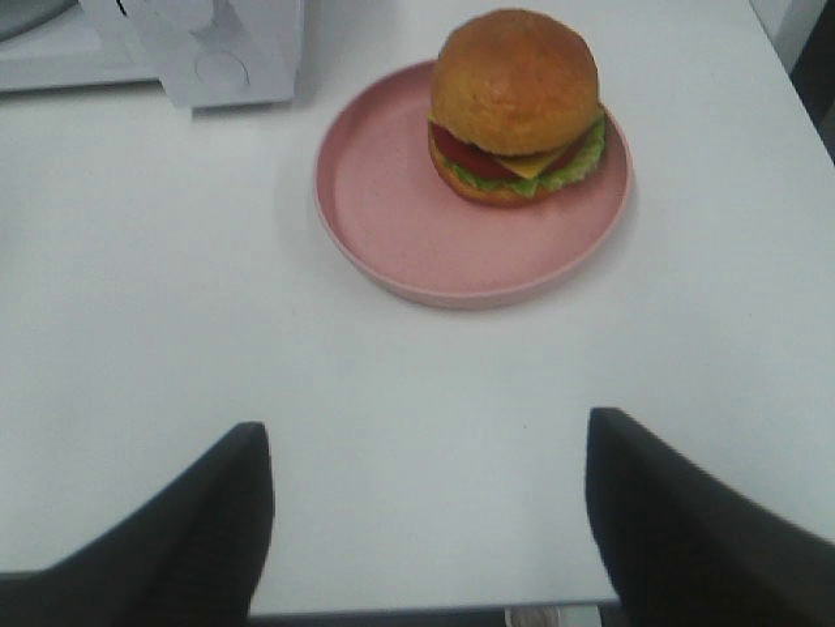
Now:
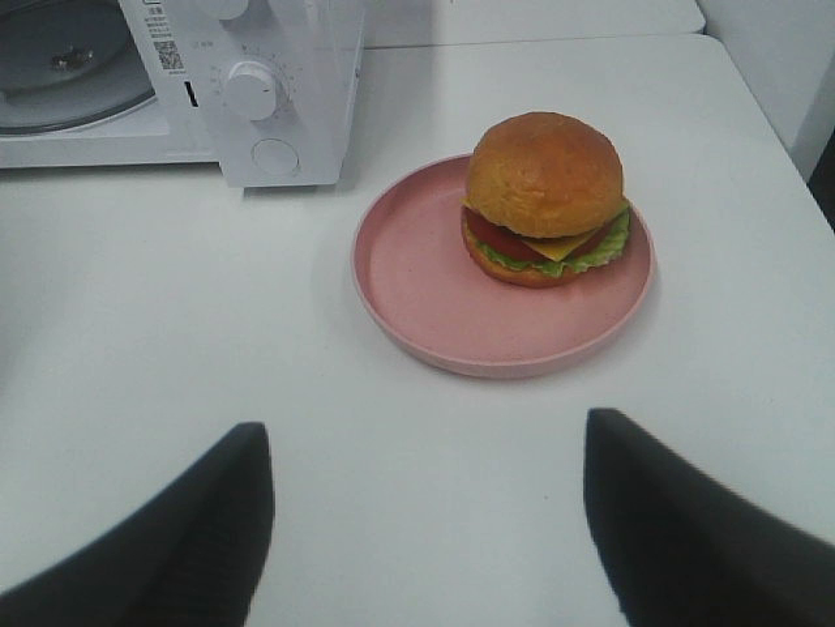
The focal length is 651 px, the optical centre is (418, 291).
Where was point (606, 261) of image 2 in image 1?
[581, 176]
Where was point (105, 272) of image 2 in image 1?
[48, 209]
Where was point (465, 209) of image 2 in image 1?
[431, 125]
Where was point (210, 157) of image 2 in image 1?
[150, 74]
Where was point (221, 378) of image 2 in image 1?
[183, 319]
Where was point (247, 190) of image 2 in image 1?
[195, 110]
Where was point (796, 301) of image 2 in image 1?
[778, 207]
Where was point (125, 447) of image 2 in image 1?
[89, 397]
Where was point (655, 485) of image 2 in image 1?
on the gripper
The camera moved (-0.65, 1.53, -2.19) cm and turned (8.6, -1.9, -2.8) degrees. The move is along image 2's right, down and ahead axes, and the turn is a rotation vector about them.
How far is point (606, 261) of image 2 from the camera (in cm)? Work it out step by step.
Same point in image 1: (581, 176)
Lens distortion: small
With the camera's turn undone = (581, 176) rotated by (-8.6, 1.9, 2.8) degrees = (605, 283)
Parallax in y = 283 - 261 = 22 px
Pixels from centre = 283 - 291 = -8 px
Depth = (focal length · move down - pixels from centre · move ahead) / parallax = (651 · 1.53 - (-8) · (-2.19)) / 22 = (996.03 - 17.52) / 22 = 978.51 / 22 = 44.5 cm
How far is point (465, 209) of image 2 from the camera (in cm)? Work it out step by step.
Same point in image 1: (431, 125)
Lens distortion: small
With the camera's turn undone = (431, 125) rotated by (-8.6, 1.9, 2.8) degrees = (458, 227)
Parallax in y = 227 - 209 = 18 px
Pixels from centre = 227 - 291 = -64 px
Depth = (focal length · move down - pixels from centre · move ahead) / parallax = (651 · 1.53 - (-64) · (-2.19)) / 18 = (996.03 - 140.16) / 18 = 855.87 / 18 = 47.5 cm
